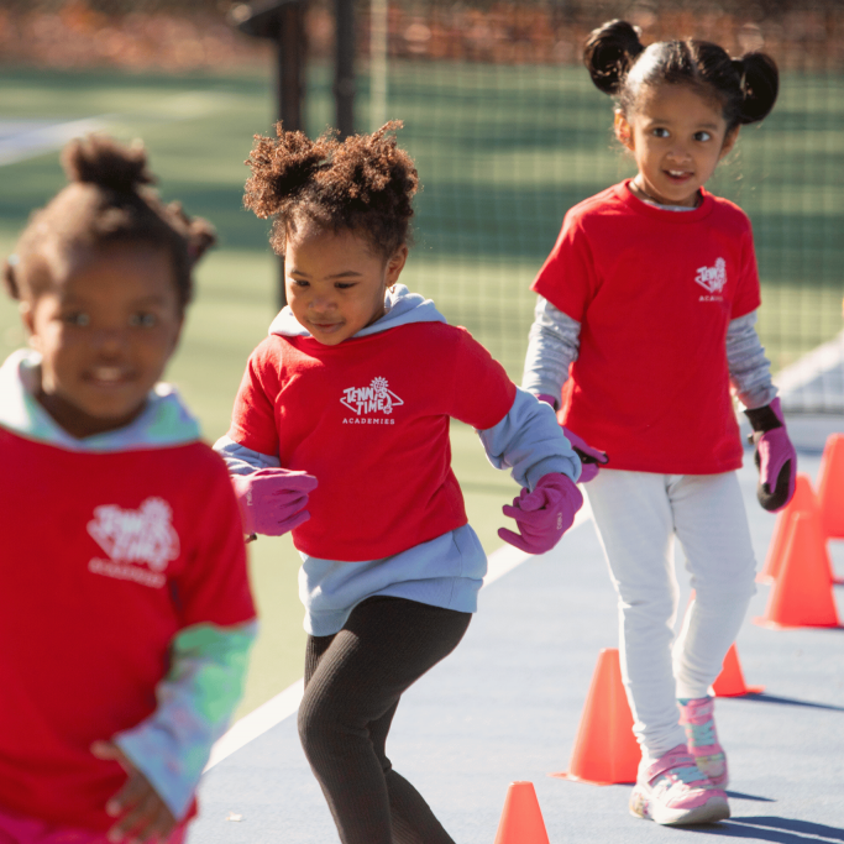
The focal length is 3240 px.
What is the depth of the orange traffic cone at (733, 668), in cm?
931.7
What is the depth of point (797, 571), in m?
10.431
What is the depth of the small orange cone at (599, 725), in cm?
814.0
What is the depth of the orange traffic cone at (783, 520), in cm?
1136.6
